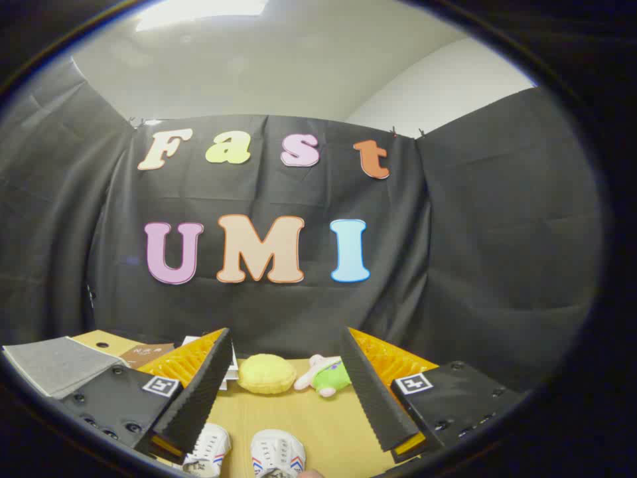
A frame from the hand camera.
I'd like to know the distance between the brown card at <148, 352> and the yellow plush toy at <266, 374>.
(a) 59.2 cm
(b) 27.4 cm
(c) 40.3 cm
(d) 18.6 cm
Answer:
(c) 40.3 cm
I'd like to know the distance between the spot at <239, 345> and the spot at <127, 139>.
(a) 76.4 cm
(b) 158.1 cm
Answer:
(b) 158.1 cm
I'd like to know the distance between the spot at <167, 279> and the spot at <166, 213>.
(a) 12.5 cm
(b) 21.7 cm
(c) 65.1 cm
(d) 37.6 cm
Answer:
(d) 37.6 cm
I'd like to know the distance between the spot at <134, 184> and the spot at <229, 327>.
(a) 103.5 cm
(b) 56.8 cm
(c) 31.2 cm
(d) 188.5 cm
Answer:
(a) 103.5 cm
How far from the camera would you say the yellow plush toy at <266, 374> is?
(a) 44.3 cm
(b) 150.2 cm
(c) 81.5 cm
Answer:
(a) 44.3 cm
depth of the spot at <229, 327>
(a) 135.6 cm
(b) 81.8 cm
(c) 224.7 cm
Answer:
(b) 81.8 cm
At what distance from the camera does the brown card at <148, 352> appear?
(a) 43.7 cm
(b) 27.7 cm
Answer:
(a) 43.7 cm
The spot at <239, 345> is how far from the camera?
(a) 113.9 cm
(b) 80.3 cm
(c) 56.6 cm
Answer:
(b) 80.3 cm
